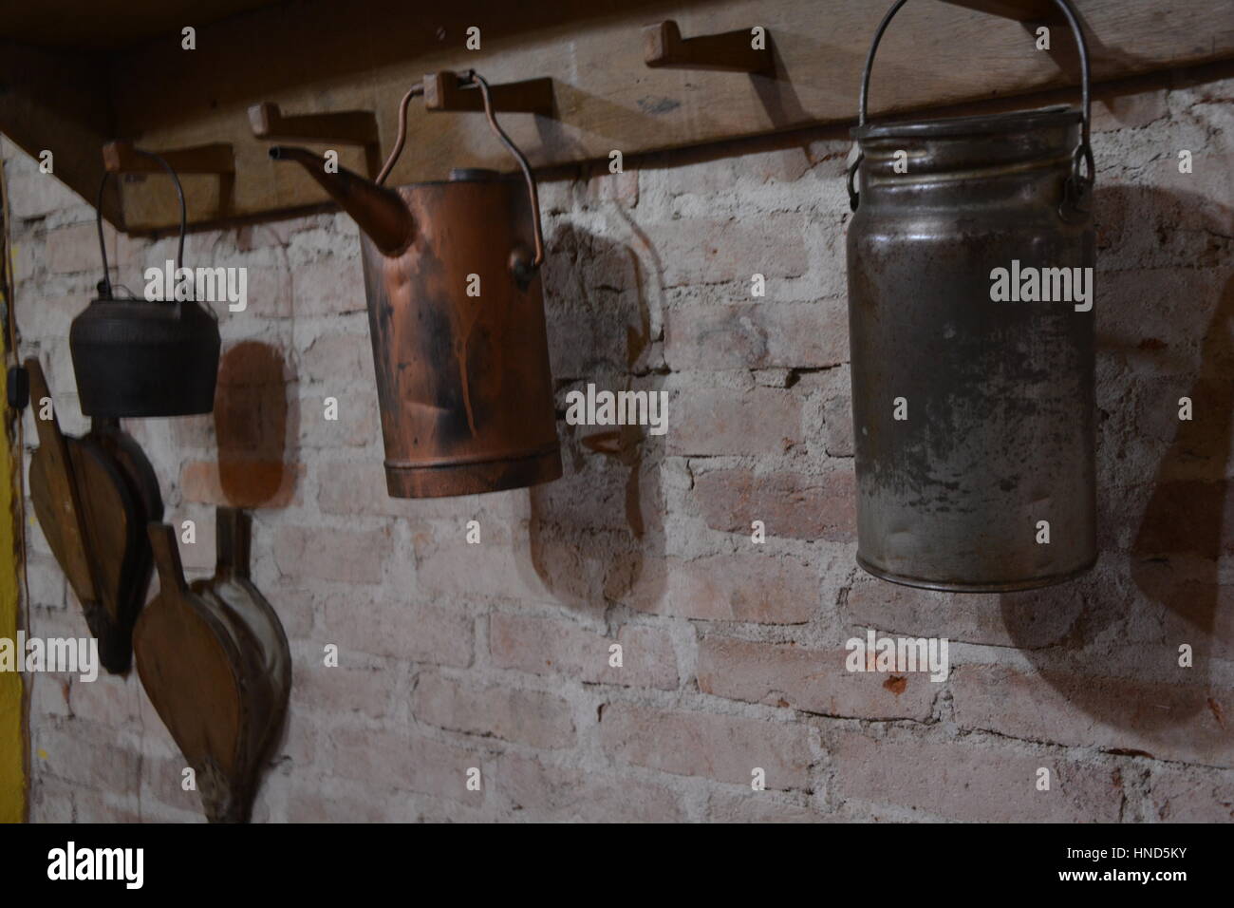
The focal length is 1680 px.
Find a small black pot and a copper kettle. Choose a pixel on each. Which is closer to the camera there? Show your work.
Small black pot: pixel (143, 345), depth ≈ 157.4 cm
Copper kettle: pixel (456, 320), depth ≈ 135.9 cm
Depths: 135.9 < 157.4
Closer: copper kettle
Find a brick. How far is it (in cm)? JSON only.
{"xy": [973, 781], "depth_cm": 134.8}
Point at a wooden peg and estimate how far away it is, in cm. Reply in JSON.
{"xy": [320, 128], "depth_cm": 152.4}
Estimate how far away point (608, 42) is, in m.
1.413
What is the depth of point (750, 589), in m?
1.434
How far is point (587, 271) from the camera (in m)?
1.489
